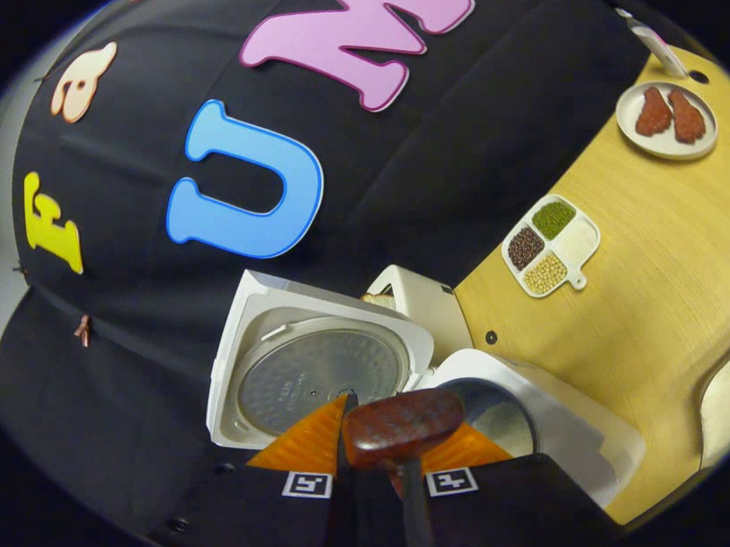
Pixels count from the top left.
**Question:** Estimate how far from the lens the point at (458, 263) is. I need it in centimeters.
**Answer:** 63.2

**Question:** In the actual world, the point at (359, 436) is how far from the point at (408, 444) in centimeters?
**Answer:** 1.6

**Question:** For this image, is the point at (359, 436) less than 20 centimetres away from the camera? Write 1 for yes and 0 for no.
**Answer:** 1

**Question:** How much is the distance from the point at (346, 465) to the point at (413, 296) in centimeters?
**Answer:** 40.5

**Question:** What's the distance from my viewpoint to the point at (408, 444) in centimeters?
**Answer:** 7.7

